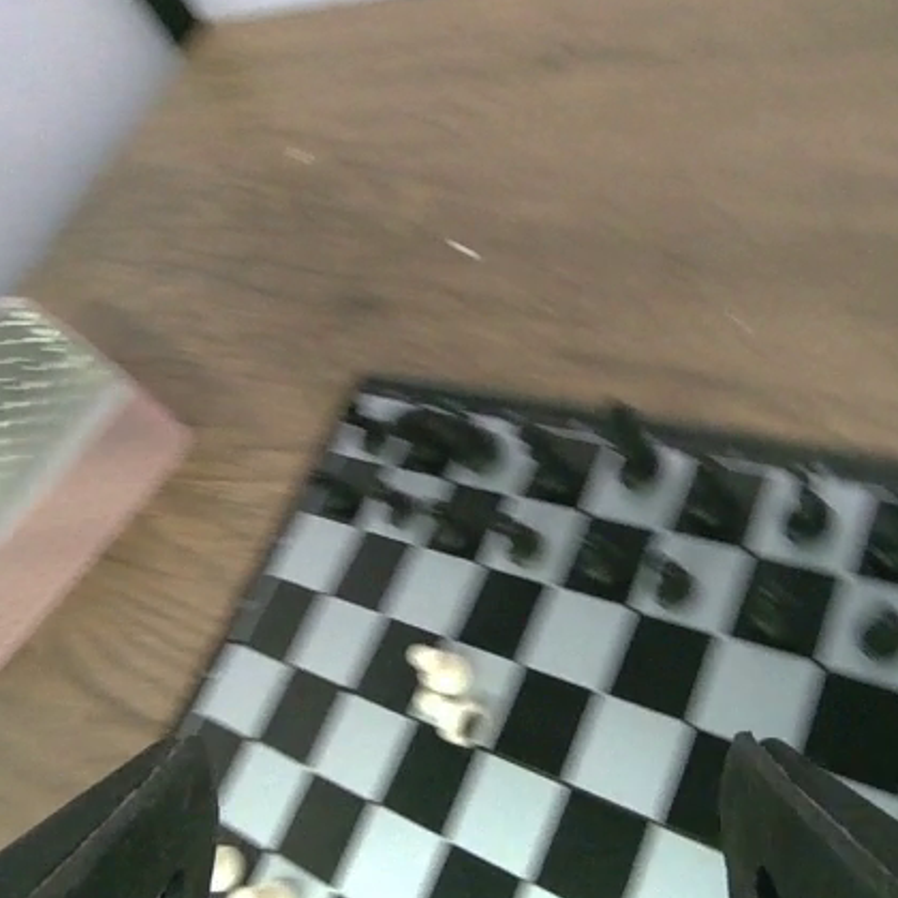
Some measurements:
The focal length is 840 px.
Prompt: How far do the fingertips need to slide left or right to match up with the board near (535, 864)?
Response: right 2.3cm

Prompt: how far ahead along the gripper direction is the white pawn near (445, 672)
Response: 17.6cm

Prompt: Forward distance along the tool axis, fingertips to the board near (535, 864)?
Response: 11.9cm

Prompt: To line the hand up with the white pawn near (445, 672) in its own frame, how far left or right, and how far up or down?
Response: left 0.7cm, down 11.8cm

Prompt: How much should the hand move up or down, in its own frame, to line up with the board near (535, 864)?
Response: down 15.1cm

